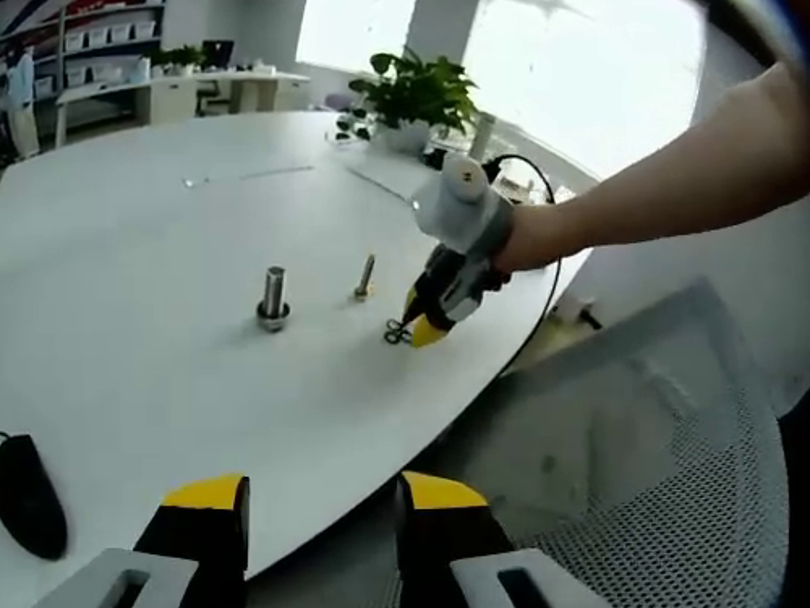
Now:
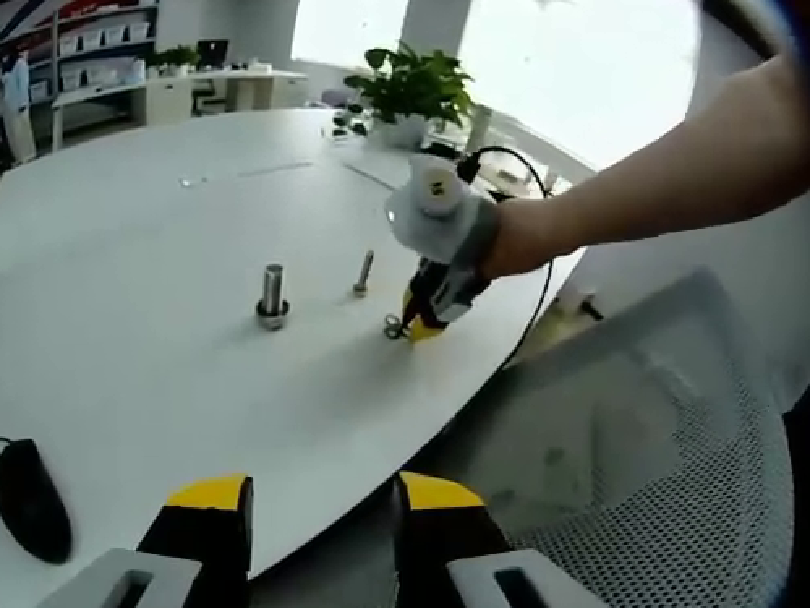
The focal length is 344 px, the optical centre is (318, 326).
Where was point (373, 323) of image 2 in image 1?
[374, 327]
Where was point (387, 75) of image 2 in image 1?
[392, 80]
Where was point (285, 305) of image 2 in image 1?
[286, 308]
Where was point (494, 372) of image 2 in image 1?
[494, 377]
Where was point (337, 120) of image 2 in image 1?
[341, 124]
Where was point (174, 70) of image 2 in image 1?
[179, 69]
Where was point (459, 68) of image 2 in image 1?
[463, 75]
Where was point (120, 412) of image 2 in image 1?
[119, 410]
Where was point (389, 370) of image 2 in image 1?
[389, 374]
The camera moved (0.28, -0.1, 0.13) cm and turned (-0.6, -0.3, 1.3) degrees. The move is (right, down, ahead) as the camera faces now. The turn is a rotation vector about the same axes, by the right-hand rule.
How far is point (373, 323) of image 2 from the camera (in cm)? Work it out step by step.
Match in image 1: (374, 327)
Lens distortion: small
With the camera's turn undone = (374, 327) rotated by (0.6, 0.3, -1.3) degrees = (376, 322)
Shift in x = 376 − 373 = 3 px, too small to triangulate
Depth by eye ≈ 38.3 cm
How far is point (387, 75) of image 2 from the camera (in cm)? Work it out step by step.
Match in image 1: (392, 80)
Lens distortion: too large to triangulate
Depth by eye ≈ 83.6 cm
